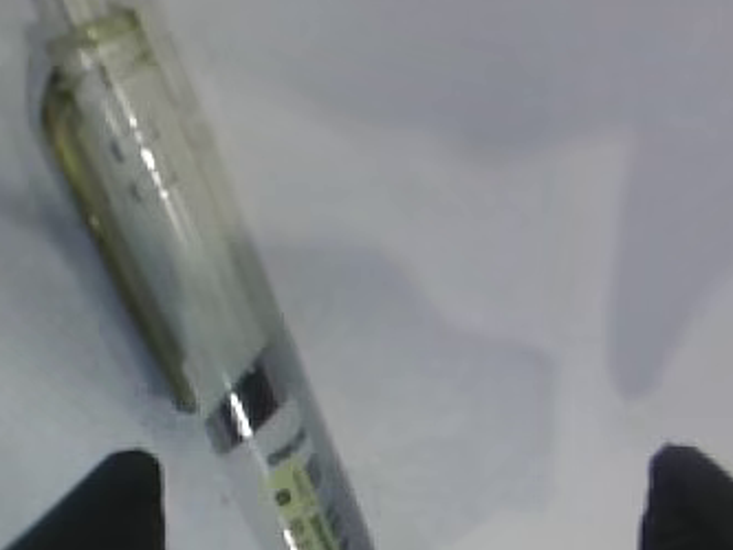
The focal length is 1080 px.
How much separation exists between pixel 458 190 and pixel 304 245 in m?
0.020

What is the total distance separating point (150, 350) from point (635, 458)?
6.3 cm

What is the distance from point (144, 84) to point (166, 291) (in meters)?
0.024

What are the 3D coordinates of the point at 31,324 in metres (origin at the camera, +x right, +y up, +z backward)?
(-0.042, -0.006, -0.136)

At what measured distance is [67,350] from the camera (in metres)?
0.137

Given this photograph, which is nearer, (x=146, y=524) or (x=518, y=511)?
(x=146, y=524)

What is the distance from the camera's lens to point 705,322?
0.134 m

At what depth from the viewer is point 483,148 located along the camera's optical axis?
0.127 metres

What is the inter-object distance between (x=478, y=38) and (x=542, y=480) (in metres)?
0.058

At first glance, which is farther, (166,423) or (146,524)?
(166,423)

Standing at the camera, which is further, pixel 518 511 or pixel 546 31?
pixel 518 511

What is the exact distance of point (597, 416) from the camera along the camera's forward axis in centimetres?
13.9

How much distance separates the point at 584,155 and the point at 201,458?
0.205ft

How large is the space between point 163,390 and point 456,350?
38mm

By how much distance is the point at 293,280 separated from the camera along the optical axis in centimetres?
13.3

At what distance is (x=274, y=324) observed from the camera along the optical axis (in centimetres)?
13.2

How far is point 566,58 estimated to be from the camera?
123mm

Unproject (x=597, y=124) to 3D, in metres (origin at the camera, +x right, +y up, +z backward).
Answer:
(0.027, 0.018, -0.125)

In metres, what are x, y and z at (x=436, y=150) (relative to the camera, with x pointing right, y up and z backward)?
(0.008, 0.015, -0.127)

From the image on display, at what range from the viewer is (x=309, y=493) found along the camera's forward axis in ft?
0.443

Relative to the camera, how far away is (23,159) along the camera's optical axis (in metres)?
0.128
